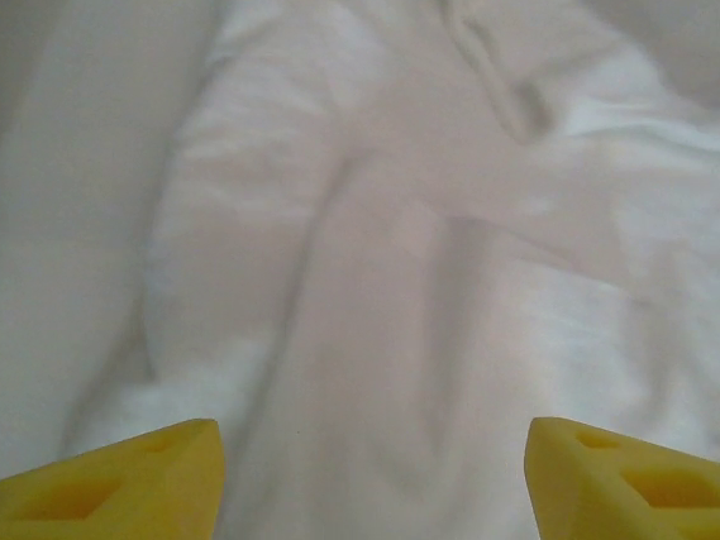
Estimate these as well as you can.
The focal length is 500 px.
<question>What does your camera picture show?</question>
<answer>It shows rumpled, pale whitish fabric on a light surface, with two yellow gripper fingers at the bottom edge.</answer>
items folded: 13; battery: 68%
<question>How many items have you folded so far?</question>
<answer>I have folded 13 items so far.</answer>
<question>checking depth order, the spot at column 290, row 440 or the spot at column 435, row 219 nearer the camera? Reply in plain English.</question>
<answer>Comparing the spot at column 290, row 440 with the spot at column 435, row 219, the nearer to the camera is the spot at column 290, row 440.</answer>
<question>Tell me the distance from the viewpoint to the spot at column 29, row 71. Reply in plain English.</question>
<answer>The distance from the camera to the spot at column 29, row 71 is 157 mm.</answer>
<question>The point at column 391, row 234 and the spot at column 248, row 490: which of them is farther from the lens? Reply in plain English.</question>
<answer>Between the point at column 391, row 234 and the spot at column 248, row 490, the object deeper in the scene is the point at column 391, row 234.</answer>
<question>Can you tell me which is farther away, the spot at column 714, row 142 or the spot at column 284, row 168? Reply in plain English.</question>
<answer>Of the spot at column 714, row 142 and the spot at column 284, row 168, the more remote from the camera is the spot at column 714, row 142.</answer>
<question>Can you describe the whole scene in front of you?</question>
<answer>A piece of pale, slightly pinkish-white cloth lies in loose folds and fills most of the view. A plain light greyish surface shows along the left side. My two yellow gripper fingers poke in at the bottom left and bottom right corners.</answer>
